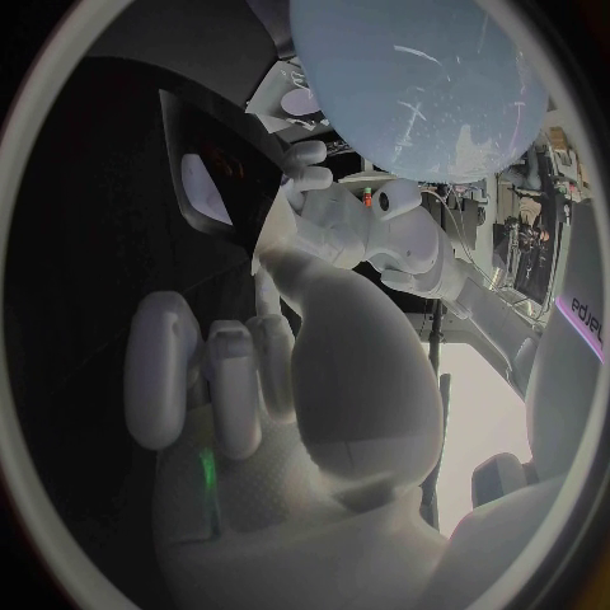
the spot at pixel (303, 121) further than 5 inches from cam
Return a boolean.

true

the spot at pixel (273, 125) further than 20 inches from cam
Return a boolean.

false

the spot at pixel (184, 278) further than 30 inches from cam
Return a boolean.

false

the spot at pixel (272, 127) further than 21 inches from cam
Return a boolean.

false

